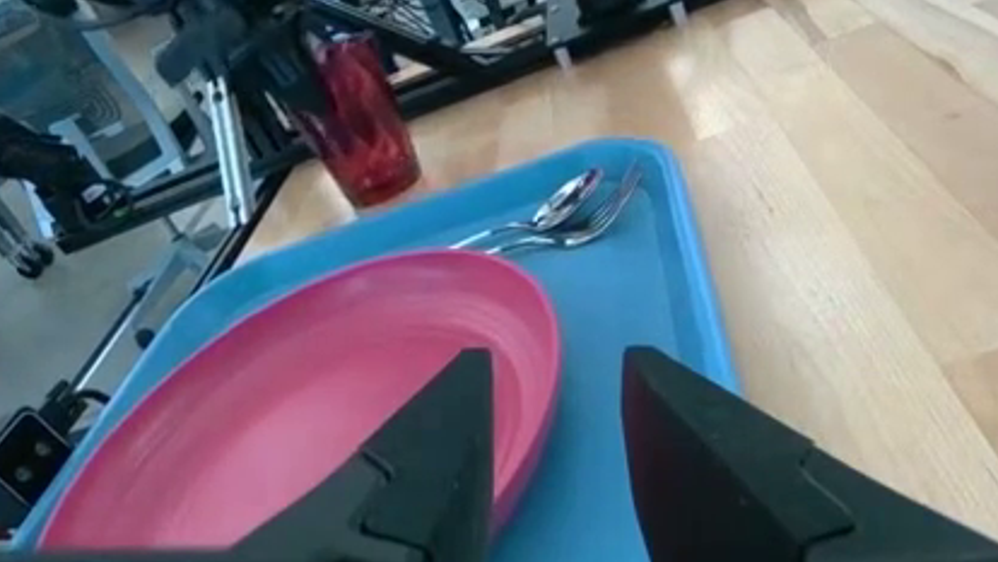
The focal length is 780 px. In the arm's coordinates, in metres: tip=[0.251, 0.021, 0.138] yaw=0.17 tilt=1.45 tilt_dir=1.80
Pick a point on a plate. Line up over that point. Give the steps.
Plate: at (283, 394)
Spot straight below the gripper: below the image
Error right in the image: about -0.197 m
Error up in the image: about 0.244 m
Image right, in the arm's axes = (cos(yaw), sin(yaw)) = (cos(0.17), sin(0.17)) = (0.986, 0.169)
Image up, in the arm's axes = (-sin(yaw), cos(yaw)) = (-0.169, 0.986)
Move = error right * image right + error up * image up = -0.197 * (0.986, 0.169) + 0.244 * (-0.169, 0.986) = (-0.235, 0.207) m
Goal = tip + move = (0.251, 0.021) + (-0.235, 0.207) = (0.016, 0.228) m
Distance to move = sqrt((-0.235)^2 + 0.207^2) = 0.313 m
Lined up to begin with (within 0.02 m)? 0.313 >= 0.02, so no
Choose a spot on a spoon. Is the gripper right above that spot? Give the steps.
Spoon: at (572, 196)
Spot straight below the gripper: below the image
Error right in the image: about -0.021 m
Error up in the image: about 0.345 m
Image right, in the arm's axes = (cos(yaw), sin(yaw)) = (cos(0.17), sin(0.17)) = (0.986, 0.169)
Image up, in the arm's axes = (-sin(yaw), cos(yaw)) = (-0.169, 0.986)
Move = error right * image right + error up * image up = -0.021 * (0.986, 0.169) + 0.345 * (-0.169, 0.986) = (-0.079, 0.337) m
Goal = tip + move = (0.251, 0.021) + (-0.079, 0.337) = (0.172, 0.358) m
Distance to move = sqrt((-0.079)^2 + 0.337^2) = 0.346 m
Lined up (within 0.02 m)? 0.346 >= 0.02, so no
